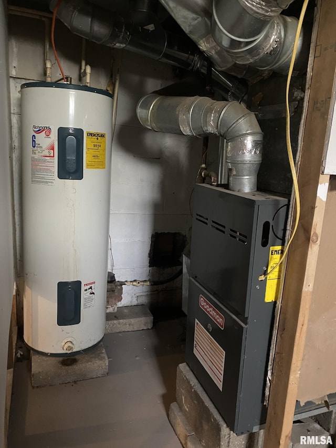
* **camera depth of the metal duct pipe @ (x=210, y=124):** 2.0 m
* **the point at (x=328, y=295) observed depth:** 1.9 m
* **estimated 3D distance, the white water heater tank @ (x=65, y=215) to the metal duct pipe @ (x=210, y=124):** 0.9 m
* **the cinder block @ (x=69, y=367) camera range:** 2.5 m
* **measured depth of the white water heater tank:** 2.4 m
